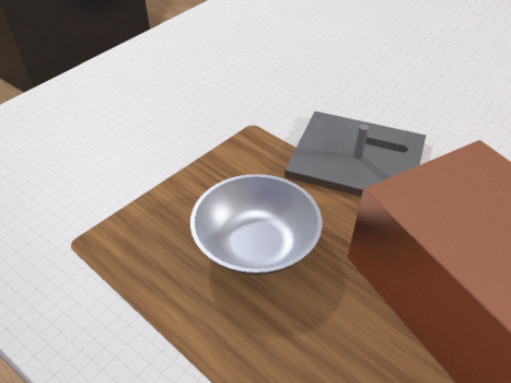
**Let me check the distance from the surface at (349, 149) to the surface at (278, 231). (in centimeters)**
11.7 centimeters

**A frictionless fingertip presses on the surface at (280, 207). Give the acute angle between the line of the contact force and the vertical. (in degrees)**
46 deg

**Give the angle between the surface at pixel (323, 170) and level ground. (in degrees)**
0 deg

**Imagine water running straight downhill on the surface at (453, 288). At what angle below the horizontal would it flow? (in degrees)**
90 deg

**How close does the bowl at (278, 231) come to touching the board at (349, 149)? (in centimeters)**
3.7 centimeters

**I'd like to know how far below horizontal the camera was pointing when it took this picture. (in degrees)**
44 deg

